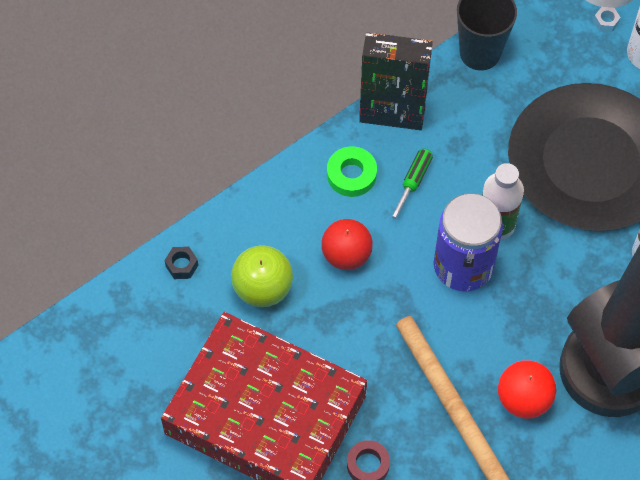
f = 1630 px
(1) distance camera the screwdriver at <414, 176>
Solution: About 2.24 m.
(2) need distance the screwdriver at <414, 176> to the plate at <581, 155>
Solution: About 0.24 m.
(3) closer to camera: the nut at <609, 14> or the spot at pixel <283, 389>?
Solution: The spot at pixel <283, 389>.
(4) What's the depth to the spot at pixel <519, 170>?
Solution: About 2.25 m.
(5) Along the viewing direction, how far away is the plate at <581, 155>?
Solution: About 2.27 m.
